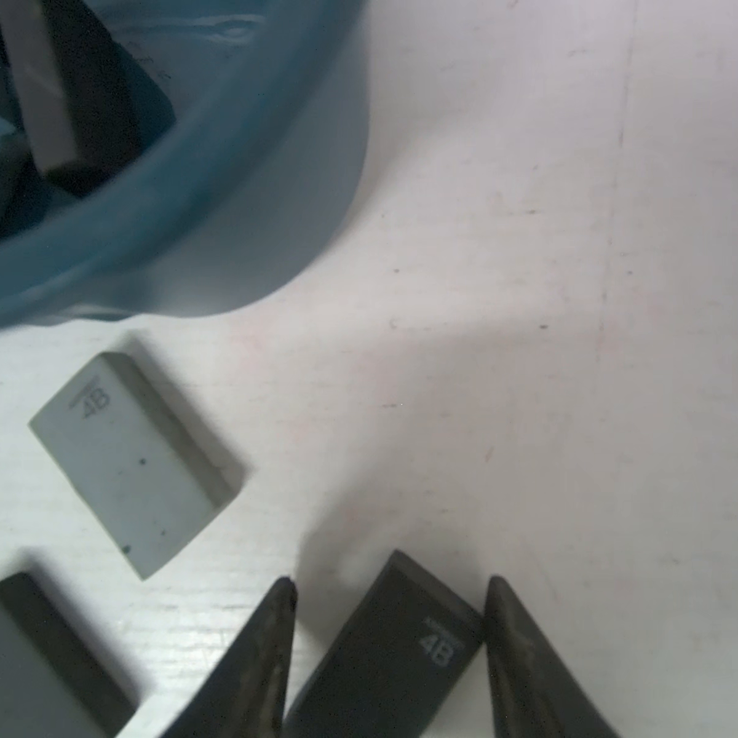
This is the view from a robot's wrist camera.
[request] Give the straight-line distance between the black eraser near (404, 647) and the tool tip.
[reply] 1.3cm
